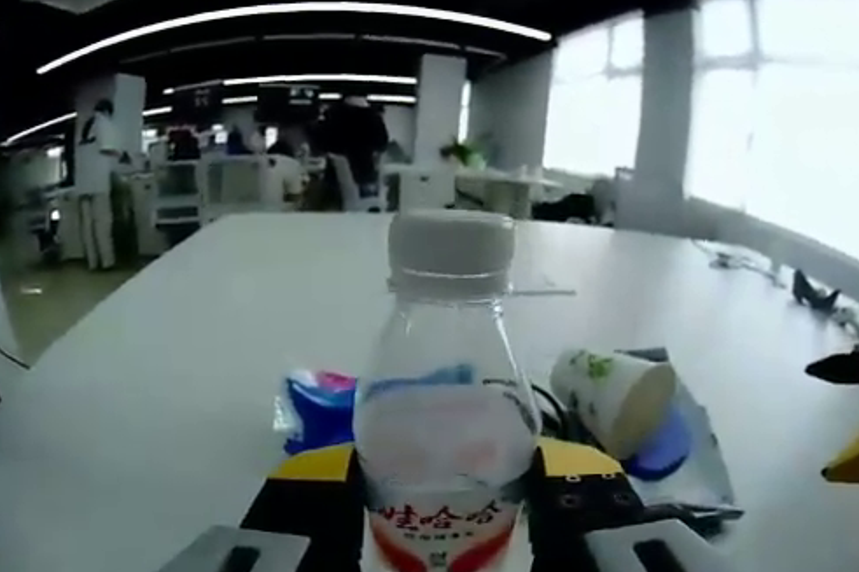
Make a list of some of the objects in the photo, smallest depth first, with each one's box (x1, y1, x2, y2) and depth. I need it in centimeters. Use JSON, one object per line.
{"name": "white paper cup", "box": [551, 350, 677, 460], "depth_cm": 20.7}
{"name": "blue plastic packet", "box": [276, 364, 474, 455], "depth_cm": 23.0}
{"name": "white office chair", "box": [329, 154, 383, 213], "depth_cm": 207.3}
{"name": "green potted plant", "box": [439, 136, 485, 168], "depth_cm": 348.5}

